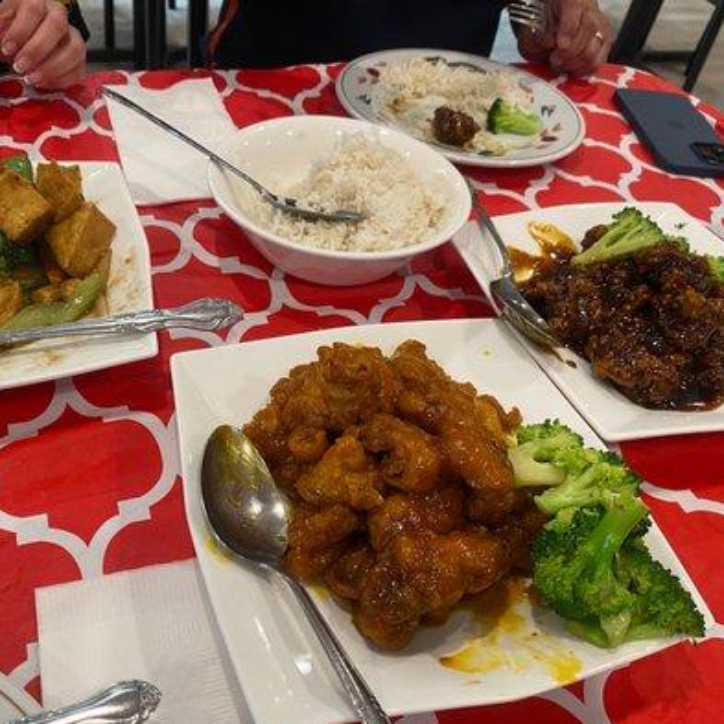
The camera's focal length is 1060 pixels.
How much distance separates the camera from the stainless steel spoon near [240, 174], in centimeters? The camera is 66.1 centimeters from the stainless steel spoon near [240, 174].
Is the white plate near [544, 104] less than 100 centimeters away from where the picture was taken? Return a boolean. True
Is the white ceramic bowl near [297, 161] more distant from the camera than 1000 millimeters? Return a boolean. False
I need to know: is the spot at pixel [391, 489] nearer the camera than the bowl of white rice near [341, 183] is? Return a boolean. True
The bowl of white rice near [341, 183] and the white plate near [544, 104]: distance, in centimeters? It comes to 24.6 centimeters.
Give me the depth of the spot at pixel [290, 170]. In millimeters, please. It's roughly 706 millimeters from the lens.
